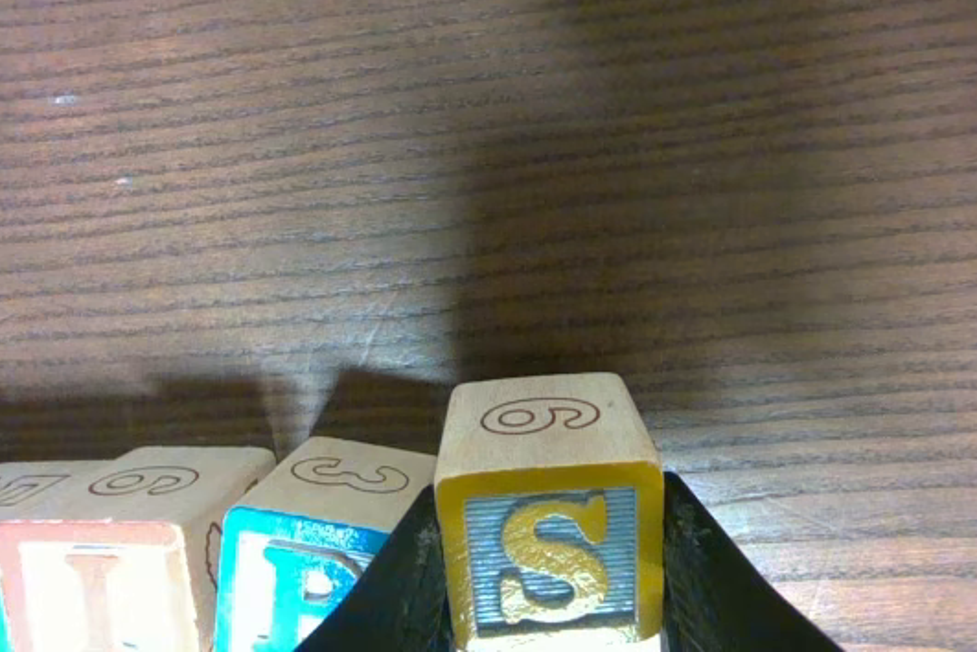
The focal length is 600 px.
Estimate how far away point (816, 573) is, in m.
0.117
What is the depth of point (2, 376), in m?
0.119
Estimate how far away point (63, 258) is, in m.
0.115
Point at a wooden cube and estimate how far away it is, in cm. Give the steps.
Location: (551, 474)
Edge pixels: (440, 518), (661, 506)
Size in pixels = sqrt((661 - 440)^2 + (518 - 506)^2) = 221 px
Real size: about 2.9 cm
Depth = focal length * real size / size in pixels = 600 * 2.9 / 221 = 7.9 cm
